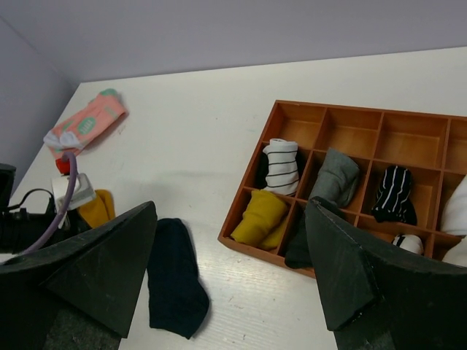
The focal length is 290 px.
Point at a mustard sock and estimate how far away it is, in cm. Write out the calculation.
Location: (265, 211)
Edges: (248, 244), (272, 193)
Span in pixels = √((272 − 248)² + (244 − 193)²) = 56 px
True span ≈ 8.0 cm
Distance from the camera = focal length × true span / span in pixels = 290 × 8.0 / 56 = 41.4 cm
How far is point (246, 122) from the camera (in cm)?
56.0
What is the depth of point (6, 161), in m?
0.720
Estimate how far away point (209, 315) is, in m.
0.409
